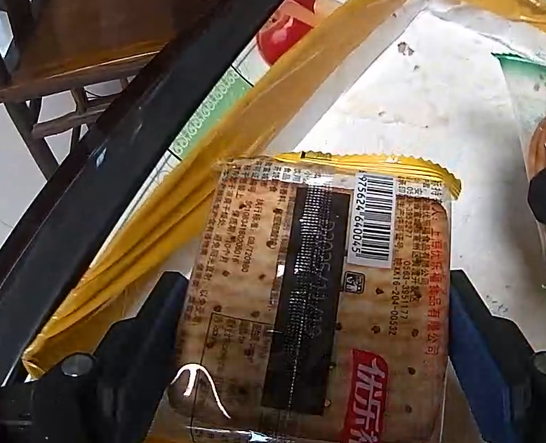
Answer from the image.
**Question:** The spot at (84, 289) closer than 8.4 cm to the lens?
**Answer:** No

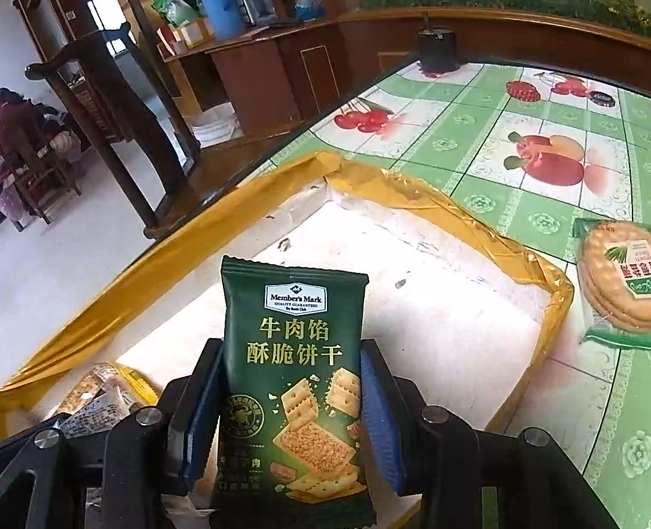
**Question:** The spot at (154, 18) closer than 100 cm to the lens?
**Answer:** No

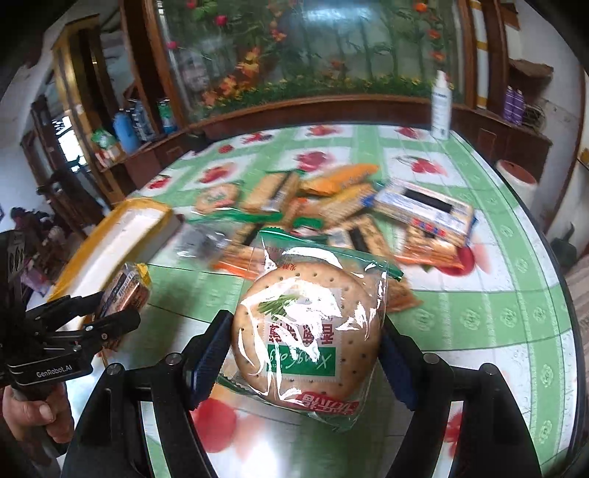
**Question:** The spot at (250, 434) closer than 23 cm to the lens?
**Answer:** Yes

